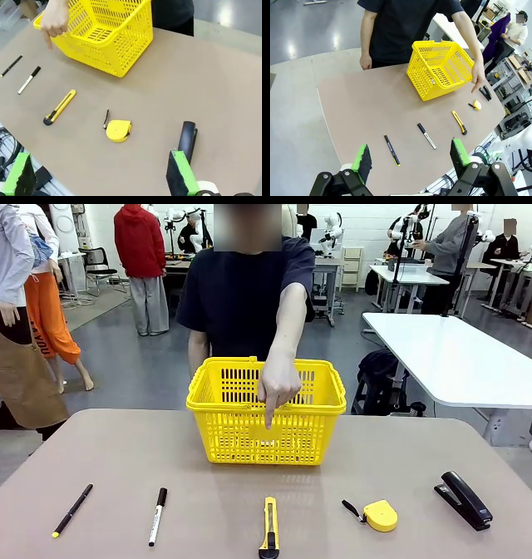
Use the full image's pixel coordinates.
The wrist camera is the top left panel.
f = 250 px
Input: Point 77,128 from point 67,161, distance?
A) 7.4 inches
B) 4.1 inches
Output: B
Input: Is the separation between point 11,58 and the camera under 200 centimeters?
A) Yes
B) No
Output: A
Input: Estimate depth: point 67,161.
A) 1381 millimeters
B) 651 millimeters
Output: B
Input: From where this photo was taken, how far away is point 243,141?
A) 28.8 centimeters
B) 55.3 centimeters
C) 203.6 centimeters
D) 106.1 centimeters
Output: B
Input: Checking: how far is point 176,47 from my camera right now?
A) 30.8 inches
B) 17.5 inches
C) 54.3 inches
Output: A
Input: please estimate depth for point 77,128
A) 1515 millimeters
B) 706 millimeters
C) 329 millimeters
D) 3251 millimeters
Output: B
